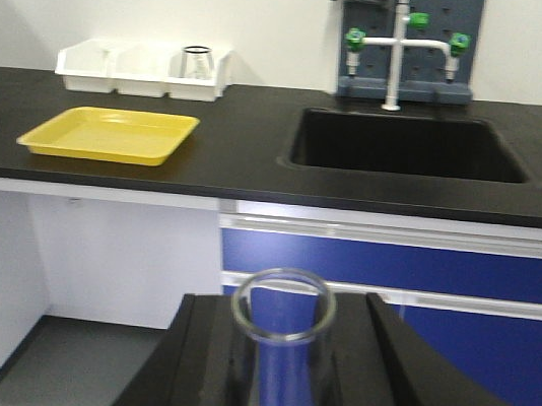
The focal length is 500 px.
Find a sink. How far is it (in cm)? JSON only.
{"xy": [405, 146], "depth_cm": 144.9}
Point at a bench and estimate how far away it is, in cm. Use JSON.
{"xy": [249, 166], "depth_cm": 106.9}
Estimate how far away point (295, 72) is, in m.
1.613
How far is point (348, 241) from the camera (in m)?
1.023
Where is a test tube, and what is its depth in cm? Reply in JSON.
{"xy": [283, 400], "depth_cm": 9.5}
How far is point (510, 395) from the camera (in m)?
1.154
